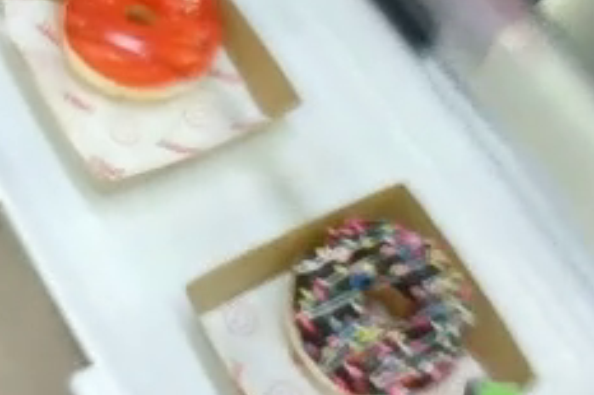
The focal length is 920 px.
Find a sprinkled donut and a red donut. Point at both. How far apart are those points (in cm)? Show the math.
Sprinkled donut: at (381, 299), depth ≈ 45.0 cm
Red donut: at (144, 31), depth ≈ 50.9 cm
Offset in the image plane ≈ 18.5 cm
Depth offset = 50.9 - 45.0 = 5.9 cm
Straight-line distance = √(offset in the image plane² + depth offset²) = √(18.5² + 5.9²) = 19.4 cm
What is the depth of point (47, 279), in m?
0.442
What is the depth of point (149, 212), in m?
0.489
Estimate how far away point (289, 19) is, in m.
0.579
